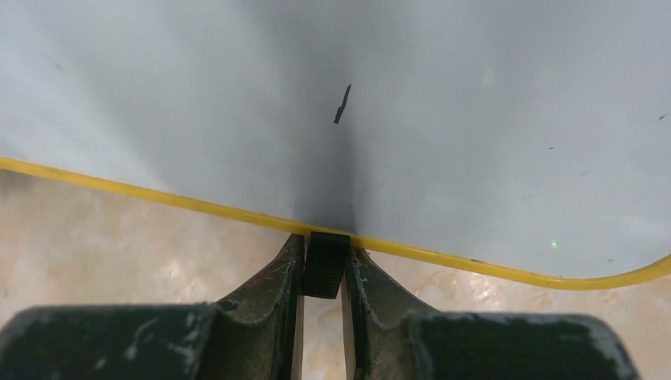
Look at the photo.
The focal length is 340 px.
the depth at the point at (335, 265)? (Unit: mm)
Approximately 104 mm
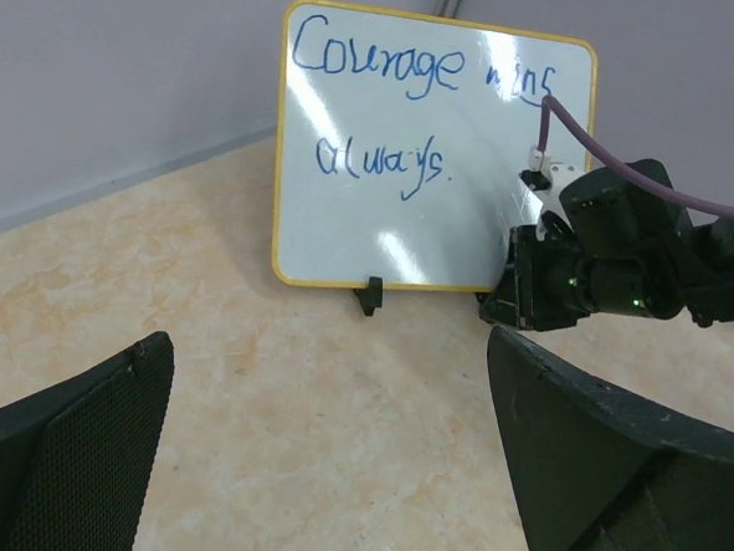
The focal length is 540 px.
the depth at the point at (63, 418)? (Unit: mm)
Approximately 85 mm
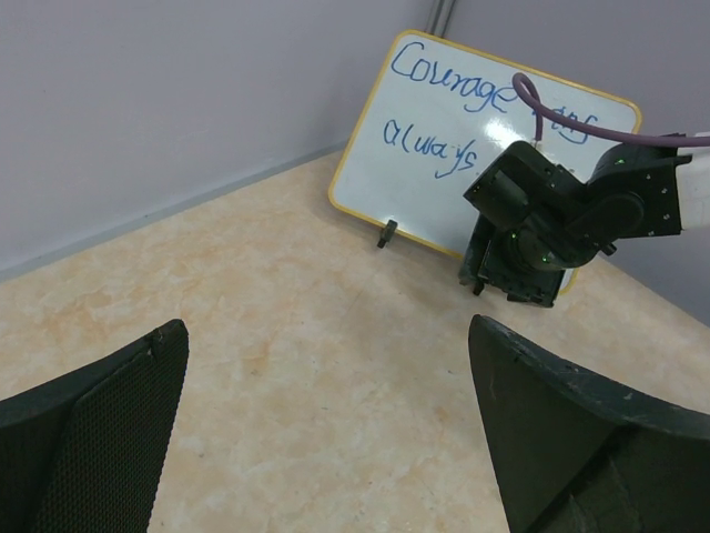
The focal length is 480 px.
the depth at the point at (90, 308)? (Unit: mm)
Approximately 517 mm
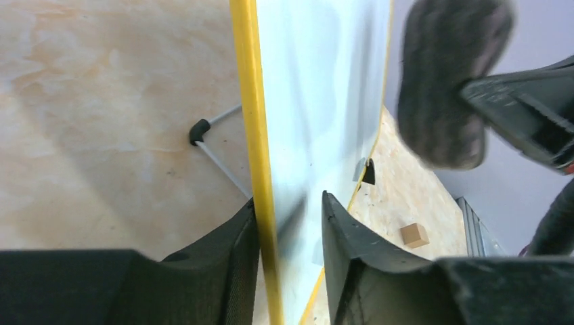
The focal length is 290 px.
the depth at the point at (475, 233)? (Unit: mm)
Approximately 679 mm
